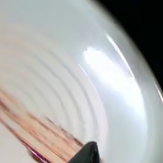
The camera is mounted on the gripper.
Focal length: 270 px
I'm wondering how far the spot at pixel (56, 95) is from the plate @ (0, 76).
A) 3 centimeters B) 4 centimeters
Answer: A)
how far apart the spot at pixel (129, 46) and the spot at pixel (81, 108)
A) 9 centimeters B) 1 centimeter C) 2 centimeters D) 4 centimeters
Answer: D)
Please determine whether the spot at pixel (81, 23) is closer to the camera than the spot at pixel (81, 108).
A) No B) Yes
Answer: B)
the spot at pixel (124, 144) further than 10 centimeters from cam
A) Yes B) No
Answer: A)
